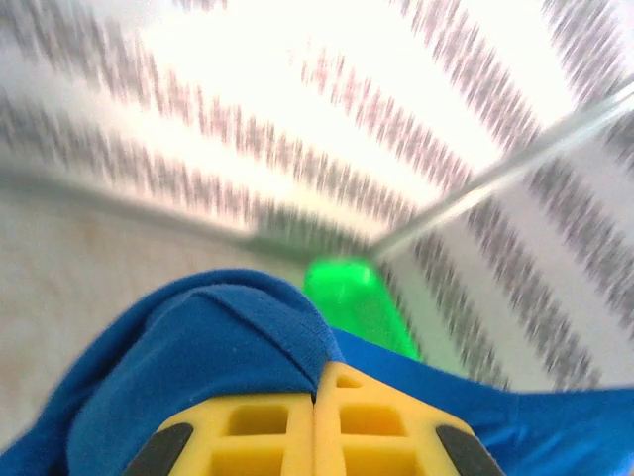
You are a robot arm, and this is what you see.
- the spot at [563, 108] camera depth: 683 millimeters.
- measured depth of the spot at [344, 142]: 613 millimeters.
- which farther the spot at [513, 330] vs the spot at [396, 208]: The spot at [396, 208].
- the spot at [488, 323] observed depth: 740 millimeters.
